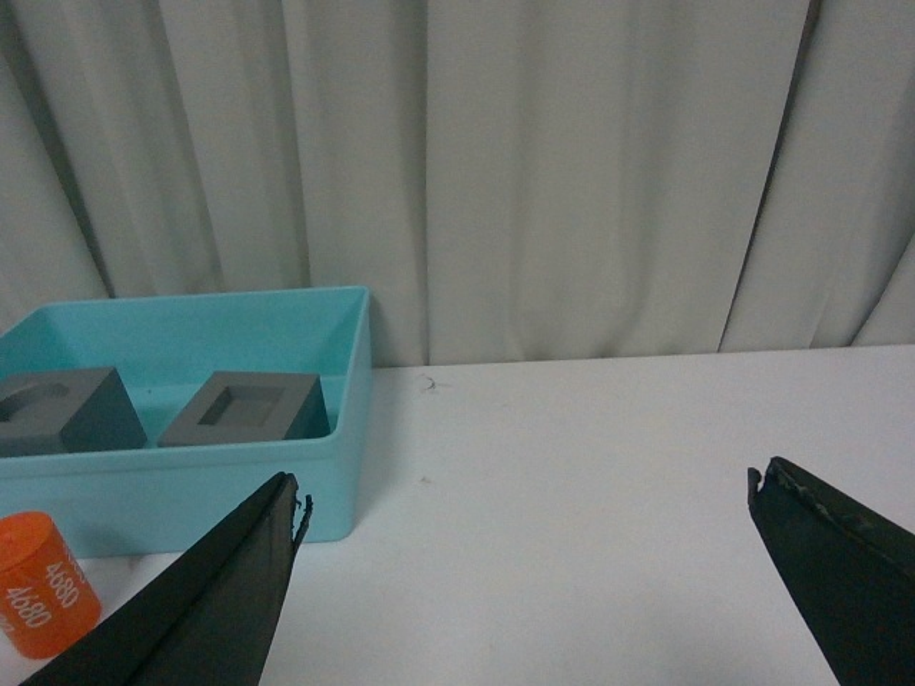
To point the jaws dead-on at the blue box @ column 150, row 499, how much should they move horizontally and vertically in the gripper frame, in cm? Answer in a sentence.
It's 21.3cm to the left and 20.5cm down in the gripper's frame.

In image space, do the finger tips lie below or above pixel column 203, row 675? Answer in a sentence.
In the image, the finger tips are above pixel column 203, row 675.

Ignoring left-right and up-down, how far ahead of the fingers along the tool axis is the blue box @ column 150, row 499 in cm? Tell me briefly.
19.9cm ahead.

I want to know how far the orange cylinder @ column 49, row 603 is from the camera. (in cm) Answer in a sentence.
It's about 33.0cm away.

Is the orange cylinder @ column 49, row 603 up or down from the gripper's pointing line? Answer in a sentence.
It's down.

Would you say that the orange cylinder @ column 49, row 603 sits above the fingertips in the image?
No.

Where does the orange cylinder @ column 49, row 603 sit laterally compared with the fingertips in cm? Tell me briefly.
24.8cm to the left or so.

